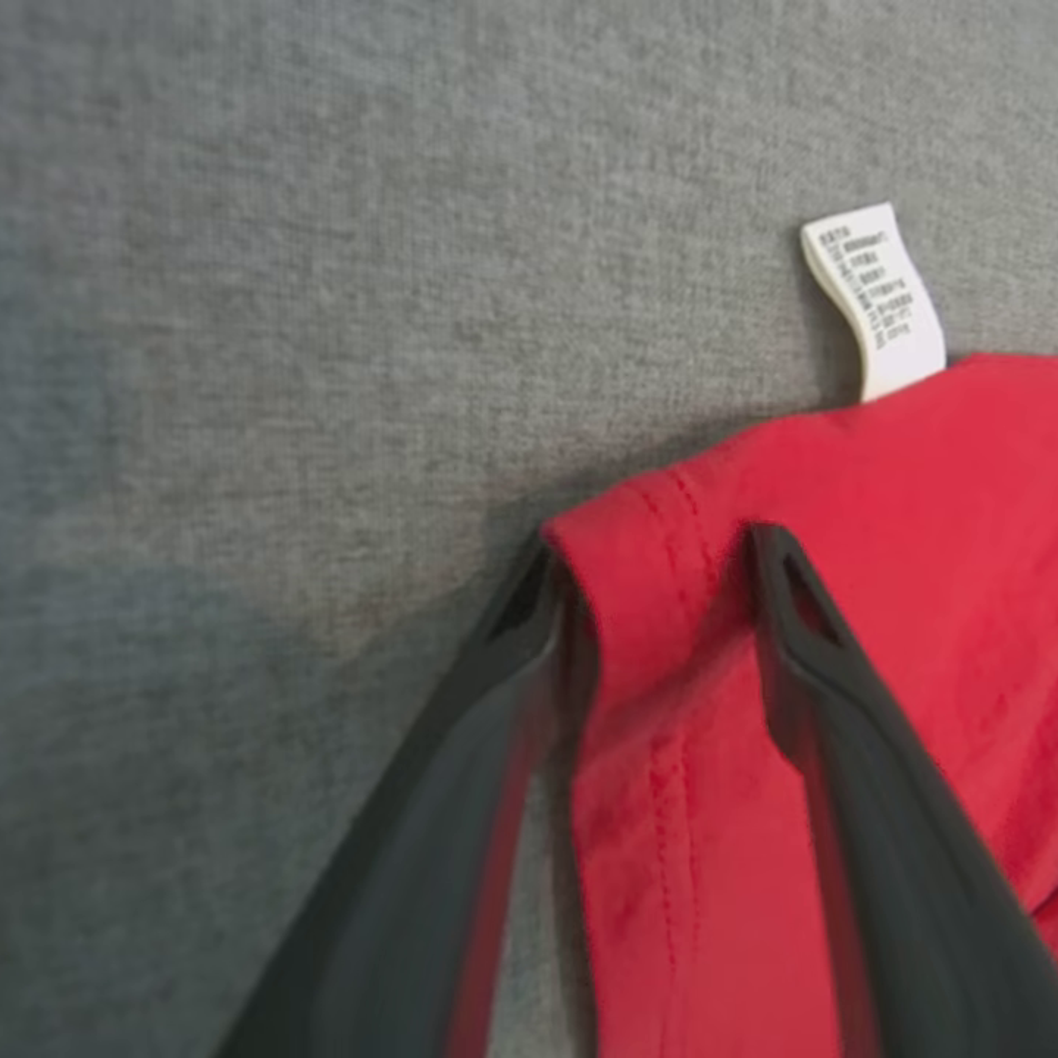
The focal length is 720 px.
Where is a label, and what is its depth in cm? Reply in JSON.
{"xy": [876, 300], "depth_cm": 11.8}
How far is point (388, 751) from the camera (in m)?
0.086
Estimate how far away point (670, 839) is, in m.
0.110
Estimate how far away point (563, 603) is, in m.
0.086
